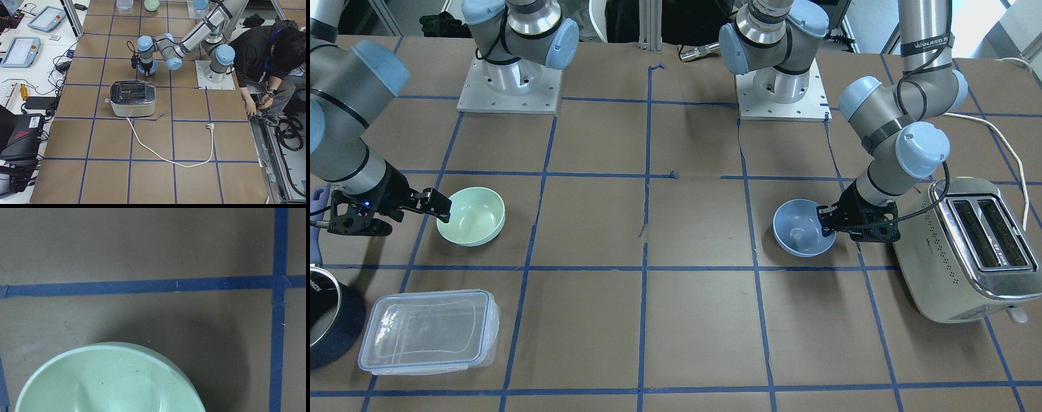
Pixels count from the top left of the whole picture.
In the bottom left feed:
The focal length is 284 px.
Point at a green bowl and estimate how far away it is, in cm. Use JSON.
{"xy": [111, 399], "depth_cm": 24.3}
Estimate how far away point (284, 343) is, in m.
0.227
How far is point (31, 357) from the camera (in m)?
0.242
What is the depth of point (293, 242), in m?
0.209
